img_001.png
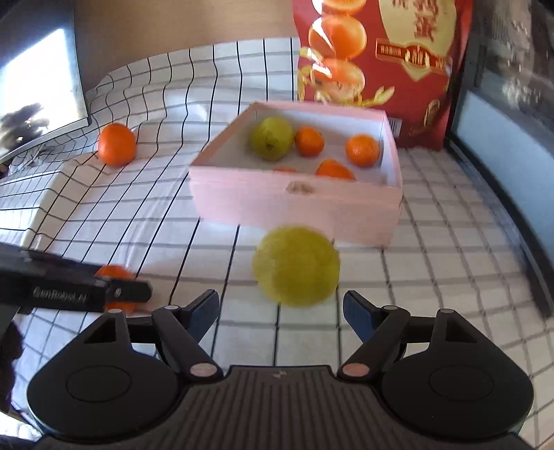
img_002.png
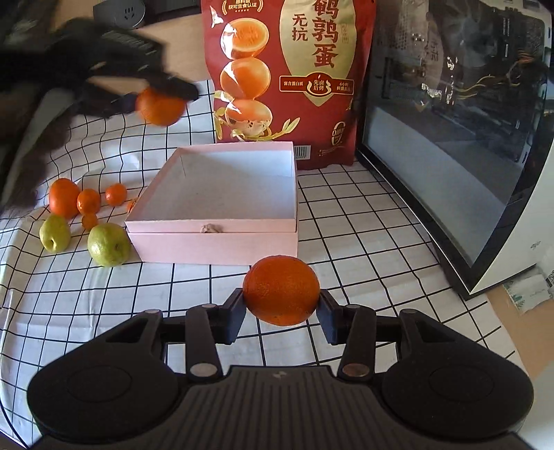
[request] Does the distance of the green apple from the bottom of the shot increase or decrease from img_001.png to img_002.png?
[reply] Decrease
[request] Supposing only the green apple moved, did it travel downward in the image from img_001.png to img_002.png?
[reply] Yes
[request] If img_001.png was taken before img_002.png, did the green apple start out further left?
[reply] No
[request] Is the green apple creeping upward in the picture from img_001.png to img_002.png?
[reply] No
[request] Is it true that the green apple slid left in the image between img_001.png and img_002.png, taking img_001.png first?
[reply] Yes
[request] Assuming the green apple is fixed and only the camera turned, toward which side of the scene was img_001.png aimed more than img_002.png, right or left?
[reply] Left
